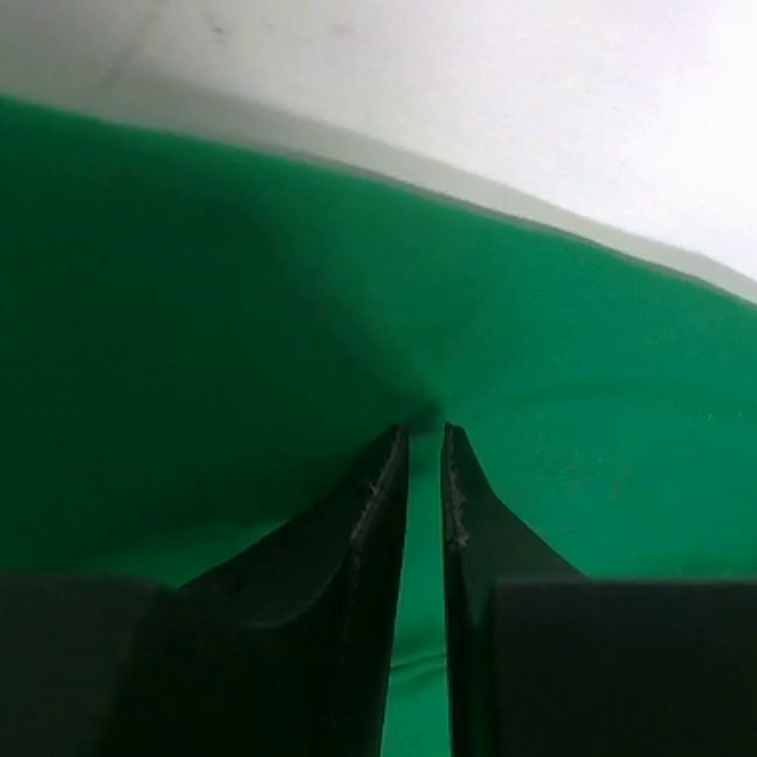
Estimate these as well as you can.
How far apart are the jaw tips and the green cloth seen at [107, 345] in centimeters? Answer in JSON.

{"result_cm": 6.2}

